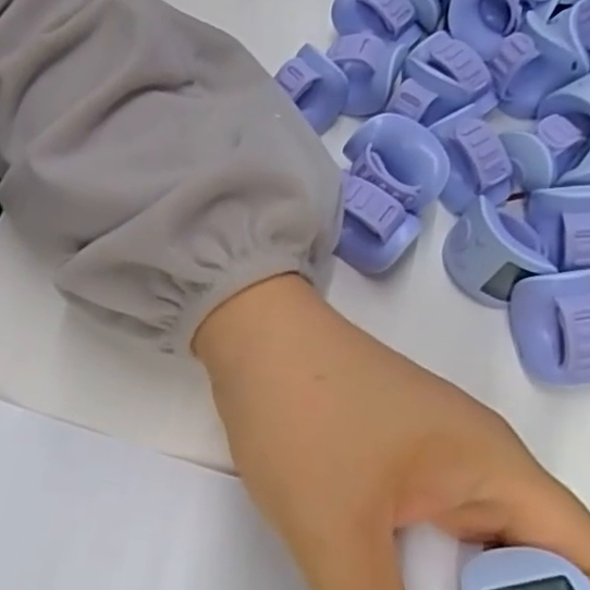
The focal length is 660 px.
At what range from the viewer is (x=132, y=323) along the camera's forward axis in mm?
216

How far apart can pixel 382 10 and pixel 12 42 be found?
16.1cm

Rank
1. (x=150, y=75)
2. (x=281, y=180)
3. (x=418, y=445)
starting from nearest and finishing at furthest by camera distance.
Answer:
(x=418, y=445) → (x=281, y=180) → (x=150, y=75)

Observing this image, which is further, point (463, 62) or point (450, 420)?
point (463, 62)

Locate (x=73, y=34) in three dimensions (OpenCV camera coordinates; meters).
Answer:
(-0.079, -0.094, 0.217)

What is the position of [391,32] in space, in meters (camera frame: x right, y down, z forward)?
(0.044, -0.122, 0.292)

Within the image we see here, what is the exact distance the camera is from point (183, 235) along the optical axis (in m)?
0.192

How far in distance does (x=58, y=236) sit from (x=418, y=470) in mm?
142

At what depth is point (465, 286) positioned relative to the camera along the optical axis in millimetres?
269

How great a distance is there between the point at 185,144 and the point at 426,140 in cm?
10.0

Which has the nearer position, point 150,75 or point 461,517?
point 461,517

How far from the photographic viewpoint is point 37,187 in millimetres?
219

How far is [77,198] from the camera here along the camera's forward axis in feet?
0.685

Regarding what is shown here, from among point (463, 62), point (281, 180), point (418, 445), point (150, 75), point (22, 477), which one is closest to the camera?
point (418, 445)

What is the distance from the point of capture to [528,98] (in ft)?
0.945

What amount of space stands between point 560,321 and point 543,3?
147 mm

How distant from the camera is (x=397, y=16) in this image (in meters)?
0.287

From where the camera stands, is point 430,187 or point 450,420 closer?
point 450,420

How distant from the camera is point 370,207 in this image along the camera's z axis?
0.251 m

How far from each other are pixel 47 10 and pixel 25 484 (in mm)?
172

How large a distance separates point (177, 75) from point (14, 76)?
0.059 meters

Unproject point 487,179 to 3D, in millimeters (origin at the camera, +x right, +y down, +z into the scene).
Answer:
(74, -48, 264)

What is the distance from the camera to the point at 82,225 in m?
0.218
